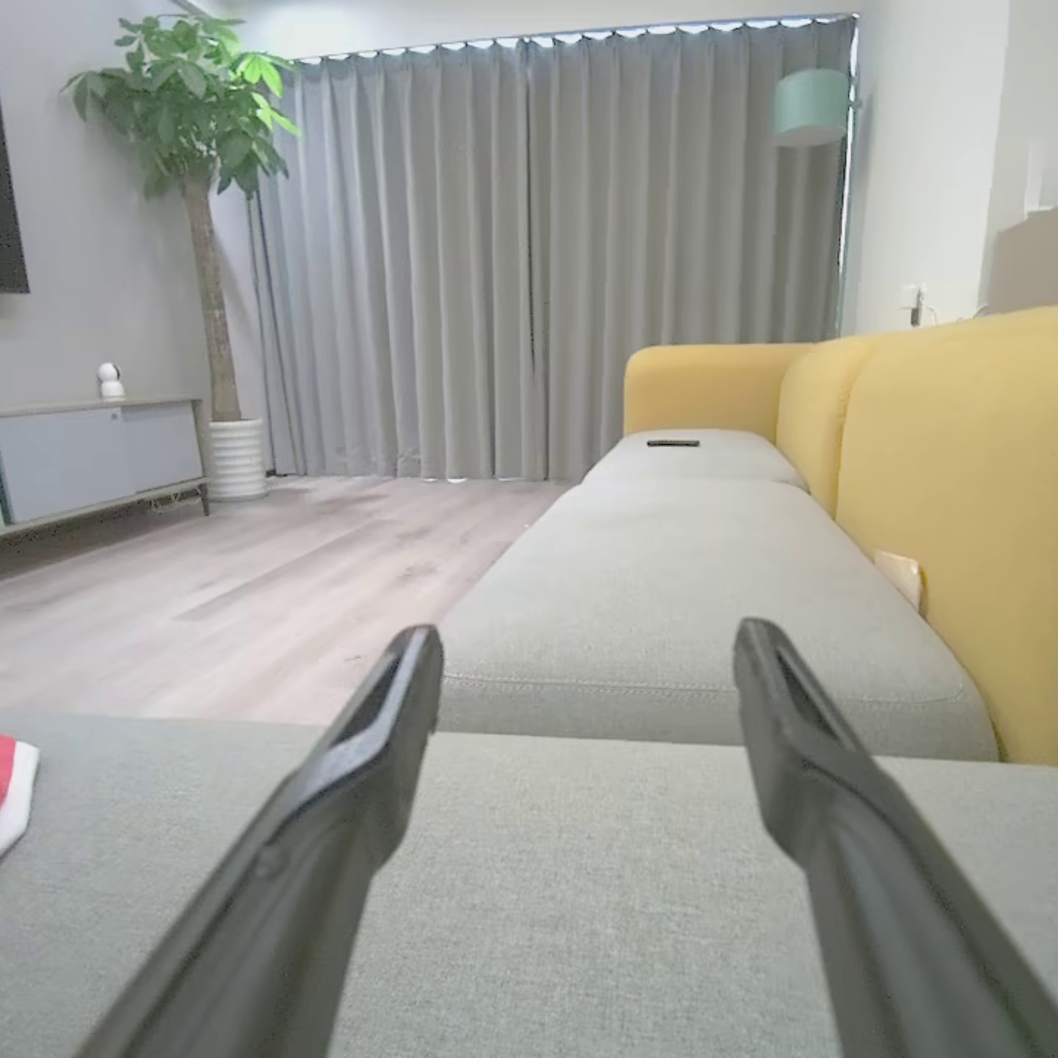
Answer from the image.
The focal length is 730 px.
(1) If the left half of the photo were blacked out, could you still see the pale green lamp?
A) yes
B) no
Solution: A)
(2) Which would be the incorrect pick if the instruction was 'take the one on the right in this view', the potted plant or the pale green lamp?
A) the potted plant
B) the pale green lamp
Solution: A)
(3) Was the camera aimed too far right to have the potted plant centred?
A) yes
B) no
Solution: A)
